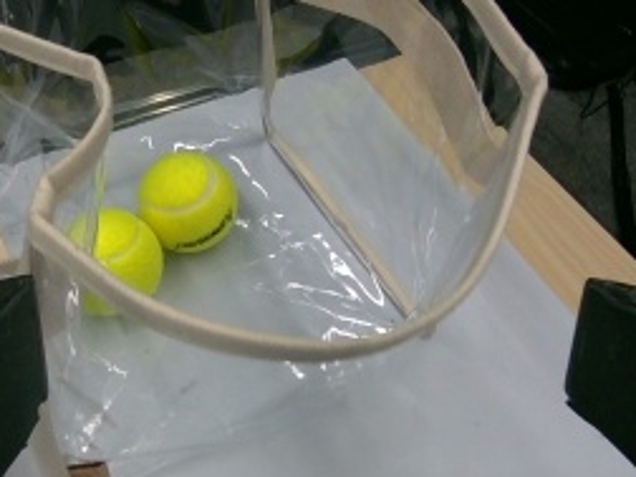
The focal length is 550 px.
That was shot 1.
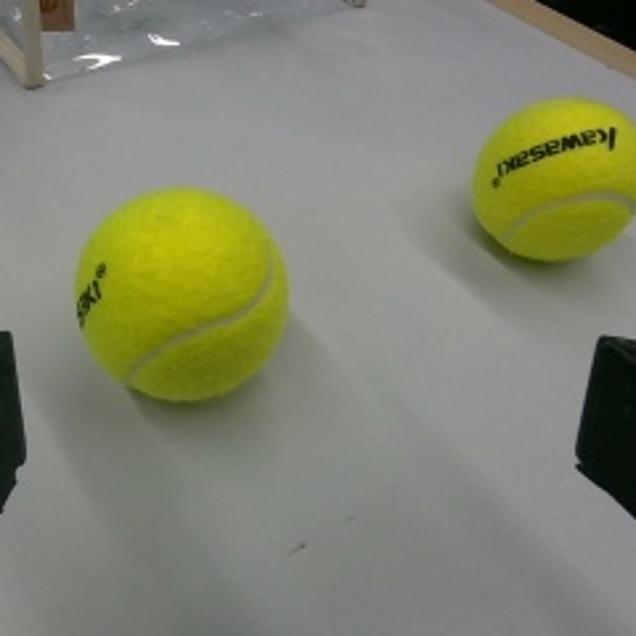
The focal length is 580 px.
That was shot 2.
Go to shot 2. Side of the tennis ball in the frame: left.
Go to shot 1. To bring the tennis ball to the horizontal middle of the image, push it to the right.
